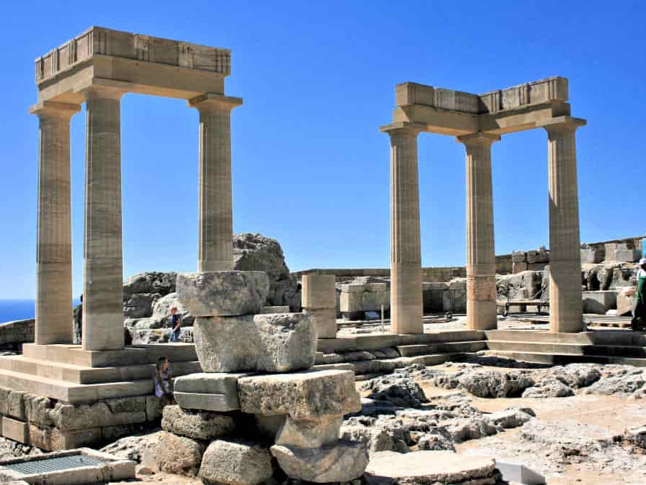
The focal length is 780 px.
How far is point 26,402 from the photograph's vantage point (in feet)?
49.4

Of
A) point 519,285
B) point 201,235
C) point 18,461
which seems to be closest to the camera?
point 18,461

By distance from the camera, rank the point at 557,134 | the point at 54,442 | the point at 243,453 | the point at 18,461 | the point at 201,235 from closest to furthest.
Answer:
the point at 243,453 → the point at 18,461 → the point at 54,442 → the point at 201,235 → the point at 557,134

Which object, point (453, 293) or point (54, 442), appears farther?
point (453, 293)

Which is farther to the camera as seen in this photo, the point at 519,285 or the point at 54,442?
the point at 519,285

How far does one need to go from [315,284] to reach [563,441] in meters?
8.95

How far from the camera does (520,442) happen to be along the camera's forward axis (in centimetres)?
1207

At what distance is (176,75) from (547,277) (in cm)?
1983

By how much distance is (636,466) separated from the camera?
36.0 feet

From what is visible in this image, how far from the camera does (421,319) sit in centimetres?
2209

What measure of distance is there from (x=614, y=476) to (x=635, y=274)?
72.1 ft

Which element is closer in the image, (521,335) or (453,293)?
(521,335)

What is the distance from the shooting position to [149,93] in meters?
17.4

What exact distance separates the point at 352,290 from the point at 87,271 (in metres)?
15.7

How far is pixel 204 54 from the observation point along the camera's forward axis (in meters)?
17.7

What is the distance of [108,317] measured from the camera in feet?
52.7

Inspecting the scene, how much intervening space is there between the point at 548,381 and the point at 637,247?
20829 millimetres

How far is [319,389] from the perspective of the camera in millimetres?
8462

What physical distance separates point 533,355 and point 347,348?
5075 millimetres

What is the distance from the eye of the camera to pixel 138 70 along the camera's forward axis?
659 inches

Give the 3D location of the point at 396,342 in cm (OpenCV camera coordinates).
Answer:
(198, 269, 2112)

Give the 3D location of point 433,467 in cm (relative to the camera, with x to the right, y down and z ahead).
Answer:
(128, 259, 904)

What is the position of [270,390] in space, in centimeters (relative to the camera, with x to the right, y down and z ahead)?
(-59, 166, 878)
